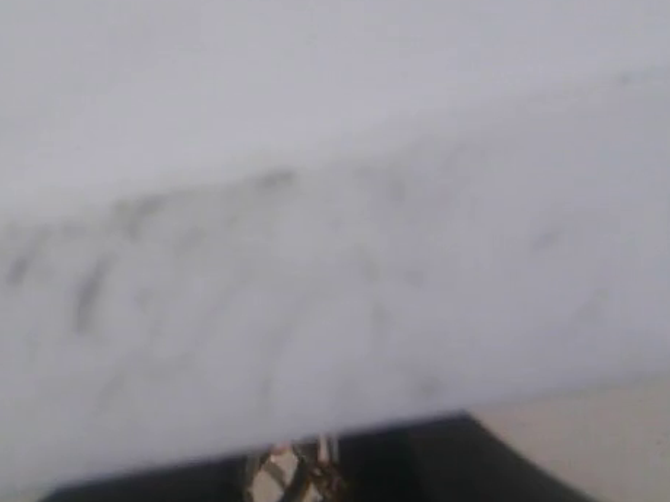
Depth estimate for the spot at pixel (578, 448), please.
11.2 in
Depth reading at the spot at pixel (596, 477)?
11.2 in
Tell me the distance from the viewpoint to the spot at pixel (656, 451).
11.2 in
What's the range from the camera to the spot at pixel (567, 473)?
11.2 in
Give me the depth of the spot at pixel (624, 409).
11.2 in
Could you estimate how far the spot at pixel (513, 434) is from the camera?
11.3 in
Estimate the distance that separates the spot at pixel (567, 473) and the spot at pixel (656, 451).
1.3 in
